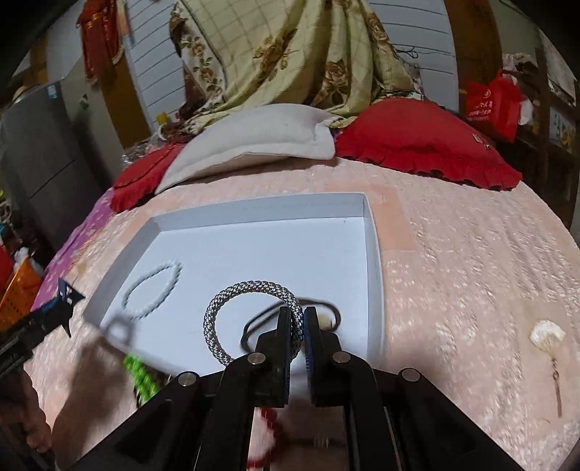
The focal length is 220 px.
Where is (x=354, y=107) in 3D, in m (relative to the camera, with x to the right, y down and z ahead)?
(0.255, -0.613, 0.741)

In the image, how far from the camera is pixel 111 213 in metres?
0.549

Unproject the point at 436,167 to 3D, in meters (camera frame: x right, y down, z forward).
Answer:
(0.234, -0.145, 0.286)

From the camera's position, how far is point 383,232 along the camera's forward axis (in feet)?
0.746

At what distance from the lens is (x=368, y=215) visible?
0.218 meters

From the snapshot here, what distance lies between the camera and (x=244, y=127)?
385mm

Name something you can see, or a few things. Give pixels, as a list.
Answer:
- shallow white cardboard tray (373,253)
- silver braided bangle (232,300)
- white bead bracelet (152,290)

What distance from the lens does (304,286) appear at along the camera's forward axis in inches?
7.87

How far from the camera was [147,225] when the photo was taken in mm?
316

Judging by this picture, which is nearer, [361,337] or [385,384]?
[385,384]

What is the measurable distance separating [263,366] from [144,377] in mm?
154

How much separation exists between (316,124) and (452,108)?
97.1 cm

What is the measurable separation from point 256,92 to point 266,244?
2.831 feet

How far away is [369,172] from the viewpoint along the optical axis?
33.0cm

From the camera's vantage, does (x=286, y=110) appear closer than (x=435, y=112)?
No

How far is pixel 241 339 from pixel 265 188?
10.16 inches

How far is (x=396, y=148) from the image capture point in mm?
331

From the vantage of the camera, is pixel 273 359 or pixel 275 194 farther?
pixel 275 194
